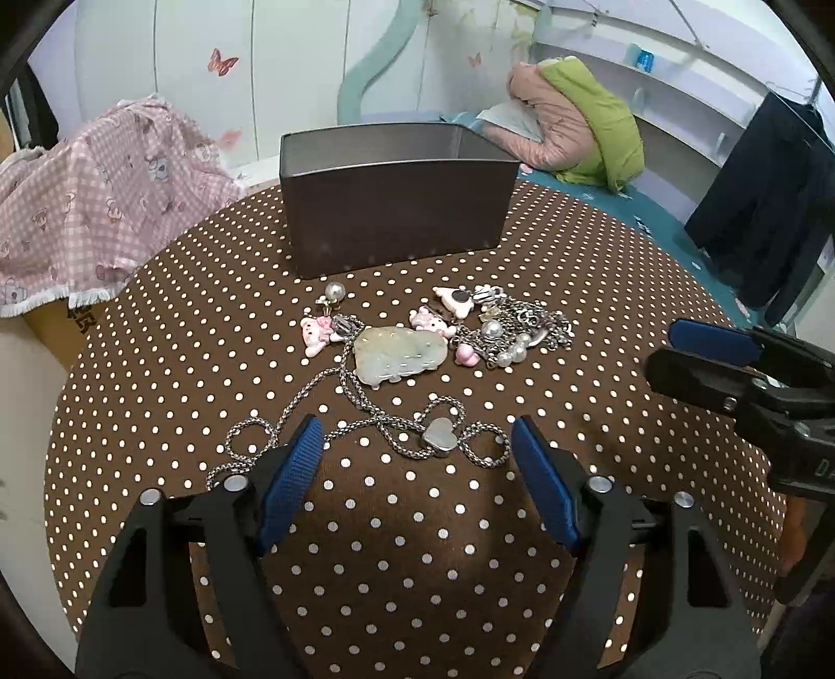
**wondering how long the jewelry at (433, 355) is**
43 mm

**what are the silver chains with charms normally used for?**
they're worn on the body as decoration, like a necklace or bracelet.

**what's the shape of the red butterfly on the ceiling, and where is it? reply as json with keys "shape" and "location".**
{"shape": "butterfly with spread wings", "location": "on the wall, not the ceiling"}

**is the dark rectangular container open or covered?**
open at the top

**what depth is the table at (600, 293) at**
203 mm

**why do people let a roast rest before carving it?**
resting lets the juices settle back into the meat so it stays moist when cut.

